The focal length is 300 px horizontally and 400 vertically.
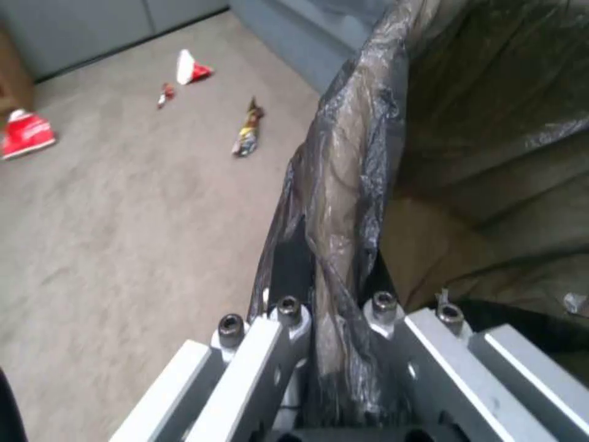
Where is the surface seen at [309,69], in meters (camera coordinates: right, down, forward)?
(0.056, -0.401, 1.027)

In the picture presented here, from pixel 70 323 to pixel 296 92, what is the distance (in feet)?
2.689

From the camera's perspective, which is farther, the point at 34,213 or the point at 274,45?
the point at 274,45

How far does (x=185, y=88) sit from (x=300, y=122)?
1.679 ft

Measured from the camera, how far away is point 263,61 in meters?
1.226

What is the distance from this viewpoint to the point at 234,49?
1.327 meters

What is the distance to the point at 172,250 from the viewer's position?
0.695 meters

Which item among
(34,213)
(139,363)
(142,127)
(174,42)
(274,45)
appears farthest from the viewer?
(174,42)

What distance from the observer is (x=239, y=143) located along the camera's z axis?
90.6 cm

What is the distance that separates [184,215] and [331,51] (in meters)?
0.534

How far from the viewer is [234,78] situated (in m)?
1.170

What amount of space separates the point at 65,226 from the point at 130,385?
47.8 cm

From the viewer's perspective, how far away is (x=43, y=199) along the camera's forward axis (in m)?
0.882

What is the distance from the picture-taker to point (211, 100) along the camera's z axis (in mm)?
1096

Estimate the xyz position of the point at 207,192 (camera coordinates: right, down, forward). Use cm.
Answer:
(-22.9, -6.9, 81.5)

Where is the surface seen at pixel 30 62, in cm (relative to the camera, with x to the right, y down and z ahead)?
(-114.4, -53.8, 131.8)

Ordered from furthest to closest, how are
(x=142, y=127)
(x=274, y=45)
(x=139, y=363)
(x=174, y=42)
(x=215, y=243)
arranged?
(x=174, y=42) → (x=274, y=45) → (x=142, y=127) → (x=215, y=243) → (x=139, y=363)

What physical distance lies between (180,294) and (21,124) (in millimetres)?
876

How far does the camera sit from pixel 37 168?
3.188ft

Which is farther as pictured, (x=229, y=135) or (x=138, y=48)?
(x=138, y=48)

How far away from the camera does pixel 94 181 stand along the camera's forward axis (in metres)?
0.903

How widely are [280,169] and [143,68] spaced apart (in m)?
0.884

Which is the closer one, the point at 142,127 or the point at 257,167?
the point at 257,167
